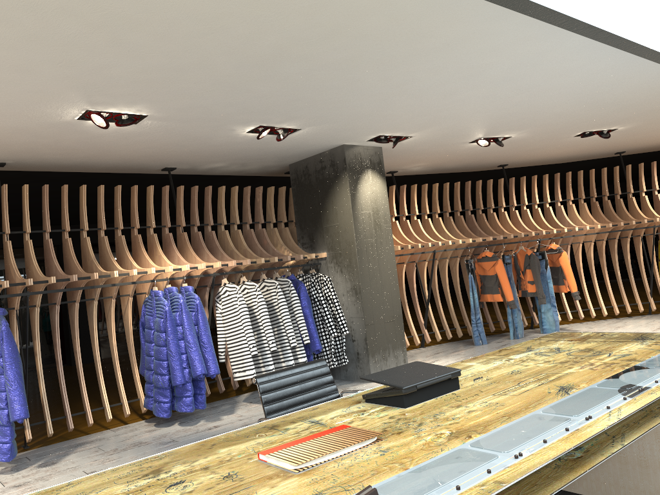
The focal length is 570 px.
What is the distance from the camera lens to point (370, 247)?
22.2ft

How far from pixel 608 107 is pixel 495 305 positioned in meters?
3.81

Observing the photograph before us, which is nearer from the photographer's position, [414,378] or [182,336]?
[414,378]

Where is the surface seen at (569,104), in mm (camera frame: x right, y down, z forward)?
(2520, -1406, 6015)

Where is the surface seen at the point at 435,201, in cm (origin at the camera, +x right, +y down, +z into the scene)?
(168, -58, 913)

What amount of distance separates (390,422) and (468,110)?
4.36 meters

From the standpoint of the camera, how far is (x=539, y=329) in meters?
9.26

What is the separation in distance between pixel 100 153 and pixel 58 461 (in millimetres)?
2925

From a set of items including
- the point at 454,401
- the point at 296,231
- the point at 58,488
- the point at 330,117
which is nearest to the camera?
the point at 58,488

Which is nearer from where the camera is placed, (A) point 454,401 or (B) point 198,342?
(A) point 454,401

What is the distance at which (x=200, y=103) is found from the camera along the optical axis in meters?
4.59

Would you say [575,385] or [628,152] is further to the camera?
[628,152]

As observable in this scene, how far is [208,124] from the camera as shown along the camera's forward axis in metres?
5.23

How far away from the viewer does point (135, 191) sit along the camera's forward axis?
20.7 ft

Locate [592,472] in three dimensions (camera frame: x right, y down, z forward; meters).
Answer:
(1.30, 1.16, 2.83)

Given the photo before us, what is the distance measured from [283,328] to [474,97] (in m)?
3.11

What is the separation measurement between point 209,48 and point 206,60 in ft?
0.68

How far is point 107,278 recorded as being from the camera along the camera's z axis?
5576 millimetres

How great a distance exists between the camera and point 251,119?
5217 mm

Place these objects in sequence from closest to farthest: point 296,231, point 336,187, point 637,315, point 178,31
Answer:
point 178,31
point 336,187
point 296,231
point 637,315

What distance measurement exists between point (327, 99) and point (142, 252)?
2.80 m

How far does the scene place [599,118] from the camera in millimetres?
6890

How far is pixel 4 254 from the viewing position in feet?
18.4
